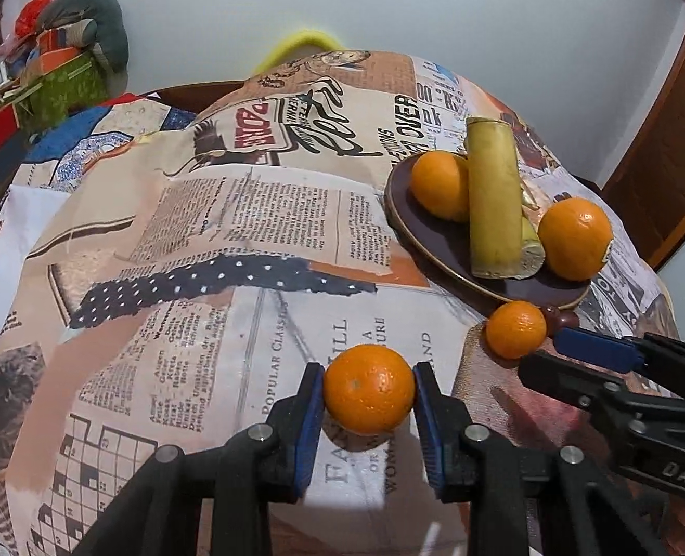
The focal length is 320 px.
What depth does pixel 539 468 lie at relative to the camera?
5.7 cm

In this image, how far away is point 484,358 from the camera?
0.17 meters

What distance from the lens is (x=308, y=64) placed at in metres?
0.52

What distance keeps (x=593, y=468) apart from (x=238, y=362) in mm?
139

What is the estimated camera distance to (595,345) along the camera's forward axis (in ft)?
0.44

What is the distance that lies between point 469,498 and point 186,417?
0.376 ft

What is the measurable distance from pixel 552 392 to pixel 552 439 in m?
0.05

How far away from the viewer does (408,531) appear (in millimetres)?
98

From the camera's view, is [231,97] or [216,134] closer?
[216,134]

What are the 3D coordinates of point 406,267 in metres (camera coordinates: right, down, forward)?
(0.042, -0.007, 0.204)

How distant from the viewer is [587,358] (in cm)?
13.8

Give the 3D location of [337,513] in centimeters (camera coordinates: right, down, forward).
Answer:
(-0.4, 9.2, 10.1)

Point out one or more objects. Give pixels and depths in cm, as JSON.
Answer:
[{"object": "desk", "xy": [172, 248], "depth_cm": 18.8}, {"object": "cloth", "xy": [266, 320], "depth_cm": 15.5}]

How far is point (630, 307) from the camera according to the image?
0.21 m

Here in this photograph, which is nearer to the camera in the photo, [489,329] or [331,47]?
[489,329]

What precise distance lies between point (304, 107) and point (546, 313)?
0.37m

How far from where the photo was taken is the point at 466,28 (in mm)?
1056

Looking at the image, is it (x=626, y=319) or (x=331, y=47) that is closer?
(x=626, y=319)
